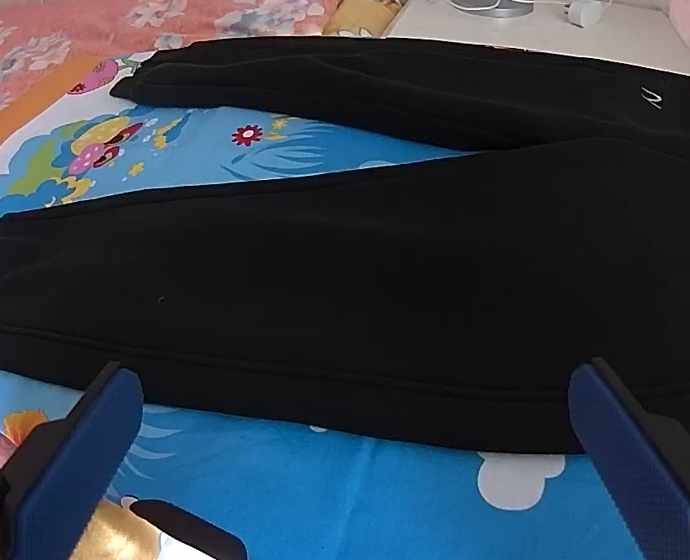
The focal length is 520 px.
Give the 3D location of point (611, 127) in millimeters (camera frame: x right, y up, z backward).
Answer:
(228, 126, -387)

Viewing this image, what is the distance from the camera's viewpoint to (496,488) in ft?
0.837

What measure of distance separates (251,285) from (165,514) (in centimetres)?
16.2

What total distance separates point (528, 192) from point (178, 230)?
0.271m

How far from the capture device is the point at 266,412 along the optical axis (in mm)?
293

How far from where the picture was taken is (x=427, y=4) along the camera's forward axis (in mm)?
824

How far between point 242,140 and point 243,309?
22.7 centimetres

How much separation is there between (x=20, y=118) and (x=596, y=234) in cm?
73.9

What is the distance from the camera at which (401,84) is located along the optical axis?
47.5 cm

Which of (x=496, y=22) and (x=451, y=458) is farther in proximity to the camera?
(x=496, y=22)

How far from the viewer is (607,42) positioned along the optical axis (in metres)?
0.684

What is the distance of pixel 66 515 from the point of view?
3.03 inches

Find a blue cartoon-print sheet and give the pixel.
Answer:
[359, 500]

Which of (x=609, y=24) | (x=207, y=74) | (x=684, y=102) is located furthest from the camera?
(x=609, y=24)

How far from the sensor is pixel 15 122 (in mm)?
621

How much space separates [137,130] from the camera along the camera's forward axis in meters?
0.566

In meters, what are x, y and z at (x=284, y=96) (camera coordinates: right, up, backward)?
(-0.064, 0.192, -0.519)

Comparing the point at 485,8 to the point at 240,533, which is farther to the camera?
the point at 485,8
